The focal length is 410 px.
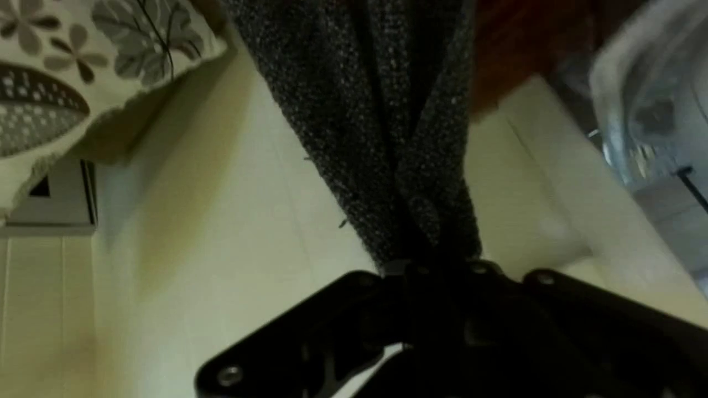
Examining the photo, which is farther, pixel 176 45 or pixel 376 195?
pixel 176 45

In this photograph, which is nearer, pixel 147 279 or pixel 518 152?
pixel 518 152

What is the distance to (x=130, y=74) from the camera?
0.409m

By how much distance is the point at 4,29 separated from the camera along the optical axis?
0.322 m

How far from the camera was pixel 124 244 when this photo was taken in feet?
2.406

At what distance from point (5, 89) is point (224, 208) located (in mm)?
253

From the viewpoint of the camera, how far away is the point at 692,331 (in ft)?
0.319

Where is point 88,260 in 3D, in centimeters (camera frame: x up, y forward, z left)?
(-11.5, 80.3, 52.9)

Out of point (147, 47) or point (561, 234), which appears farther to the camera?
point (147, 47)

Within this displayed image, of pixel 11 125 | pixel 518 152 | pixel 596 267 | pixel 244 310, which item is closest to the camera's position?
pixel 596 267

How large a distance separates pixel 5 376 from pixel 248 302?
473 millimetres

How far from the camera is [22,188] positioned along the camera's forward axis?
39.1 centimetres

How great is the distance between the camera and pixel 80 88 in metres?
0.374

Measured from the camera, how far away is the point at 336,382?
11.0cm

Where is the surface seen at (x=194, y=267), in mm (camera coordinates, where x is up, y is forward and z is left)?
(-91, 568, 227)

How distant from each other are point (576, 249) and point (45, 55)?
444 millimetres

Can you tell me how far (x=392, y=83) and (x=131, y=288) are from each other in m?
0.700

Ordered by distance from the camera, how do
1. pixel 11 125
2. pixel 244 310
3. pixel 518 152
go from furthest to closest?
pixel 244 310 > pixel 11 125 > pixel 518 152

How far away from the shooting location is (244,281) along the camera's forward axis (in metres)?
0.490

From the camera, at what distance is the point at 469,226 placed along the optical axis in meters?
0.153

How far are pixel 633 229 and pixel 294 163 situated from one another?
0.320 m

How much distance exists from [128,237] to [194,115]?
275mm

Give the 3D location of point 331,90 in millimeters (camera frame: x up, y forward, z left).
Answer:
(40, 146, 9)
